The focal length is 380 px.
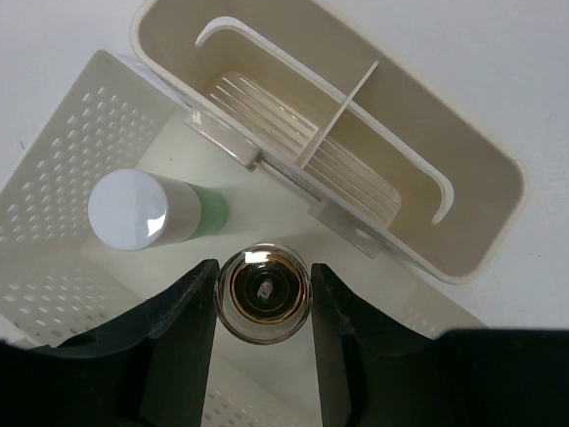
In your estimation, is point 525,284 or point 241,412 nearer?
point 241,412

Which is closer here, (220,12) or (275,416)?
(220,12)

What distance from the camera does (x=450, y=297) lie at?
0.807 feet

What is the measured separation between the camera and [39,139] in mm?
156

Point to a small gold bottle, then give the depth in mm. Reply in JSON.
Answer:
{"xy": [262, 295], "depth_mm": 145}

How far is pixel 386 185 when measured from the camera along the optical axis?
0.206 metres

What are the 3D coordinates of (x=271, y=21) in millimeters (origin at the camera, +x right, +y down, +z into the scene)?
(-4, -65, 130)

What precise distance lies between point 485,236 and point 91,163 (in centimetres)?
18.7

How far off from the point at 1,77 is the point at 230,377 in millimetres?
251

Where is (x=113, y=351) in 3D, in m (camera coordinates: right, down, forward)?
(-0.028, 0.023, 0.061)

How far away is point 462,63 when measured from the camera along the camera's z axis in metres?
0.246

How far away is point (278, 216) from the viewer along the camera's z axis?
0.813 ft

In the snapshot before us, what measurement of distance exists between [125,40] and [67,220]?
0.412 feet

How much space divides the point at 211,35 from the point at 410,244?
11.7 centimetres

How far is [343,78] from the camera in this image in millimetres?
137

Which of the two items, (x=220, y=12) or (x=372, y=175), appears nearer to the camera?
(x=220, y=12)

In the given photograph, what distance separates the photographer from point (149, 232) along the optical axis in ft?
0.433

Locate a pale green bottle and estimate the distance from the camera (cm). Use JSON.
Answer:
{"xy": [142, 209], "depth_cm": 13.2}

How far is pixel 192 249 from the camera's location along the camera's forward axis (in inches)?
9.83

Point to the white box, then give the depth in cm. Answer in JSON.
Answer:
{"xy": [59, 133], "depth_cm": 16.4}
